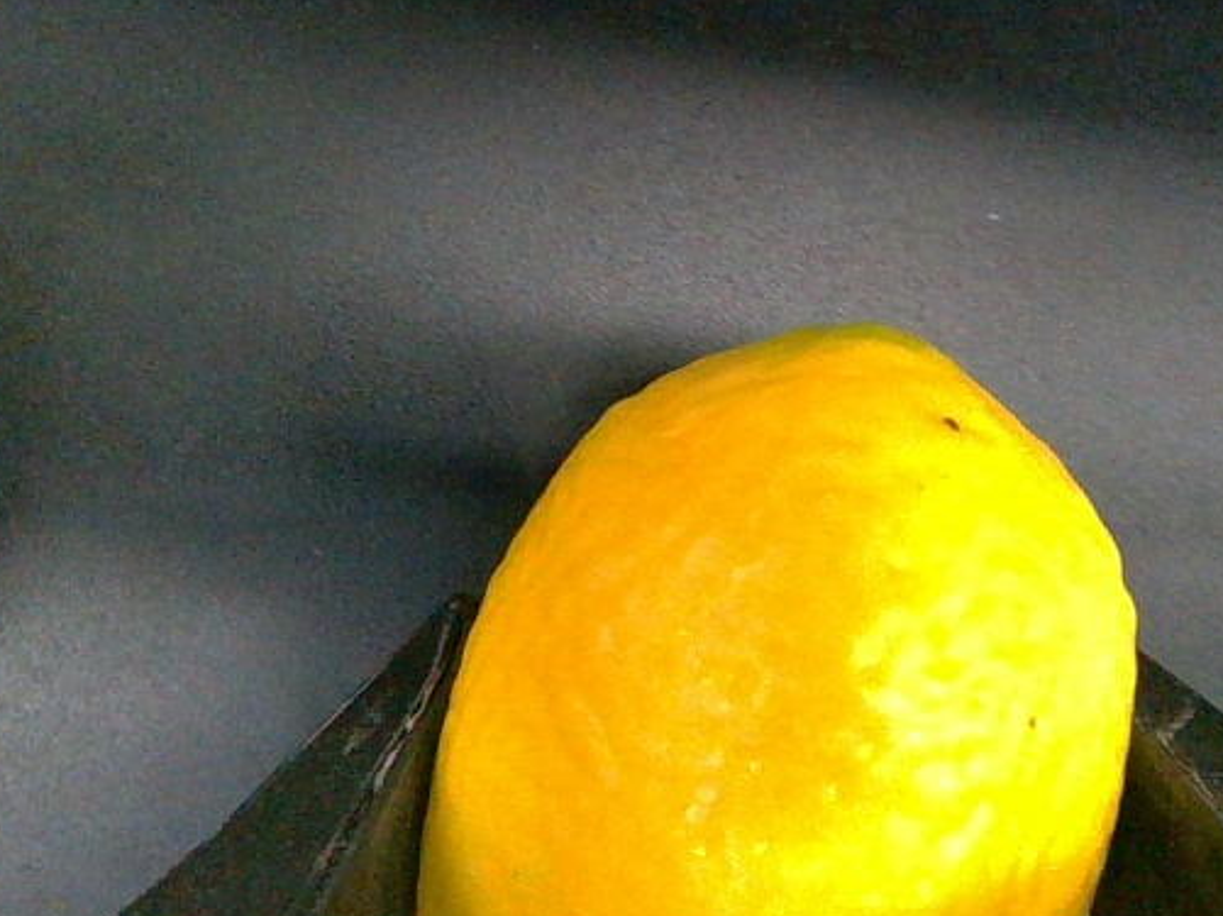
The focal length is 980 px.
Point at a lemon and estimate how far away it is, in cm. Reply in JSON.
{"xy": [775, 694], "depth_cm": 6.2}
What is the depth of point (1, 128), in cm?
11.3
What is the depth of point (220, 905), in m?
0.06
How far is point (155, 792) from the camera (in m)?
0.12
